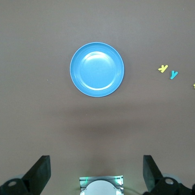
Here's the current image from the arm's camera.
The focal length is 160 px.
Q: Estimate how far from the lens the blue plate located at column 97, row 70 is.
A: About 0.589 metres.
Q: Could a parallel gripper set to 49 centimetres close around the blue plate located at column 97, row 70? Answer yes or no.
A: Yes.
